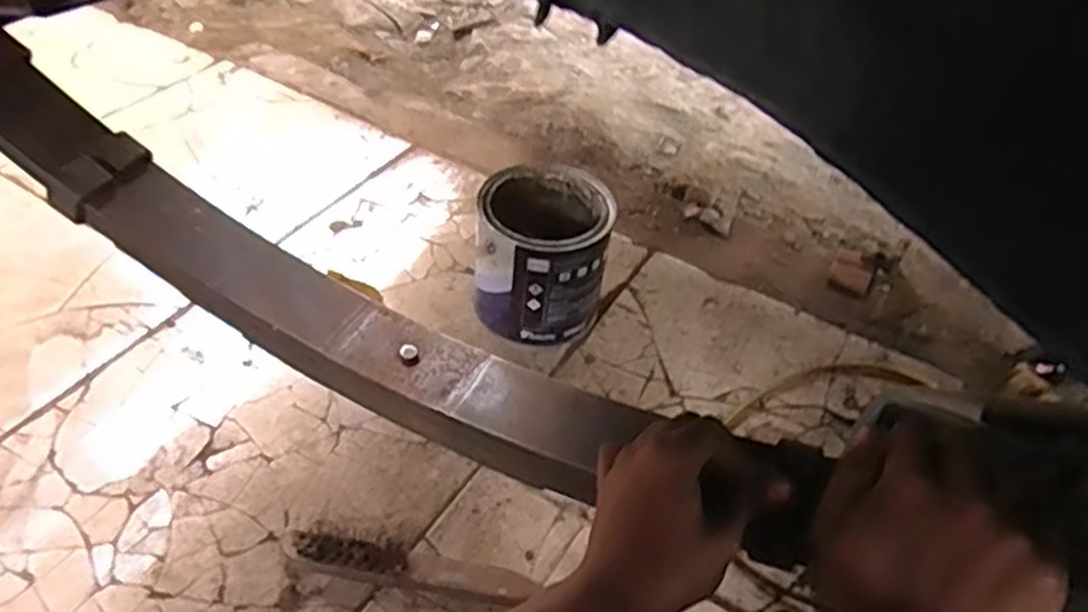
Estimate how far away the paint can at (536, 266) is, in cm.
87.9
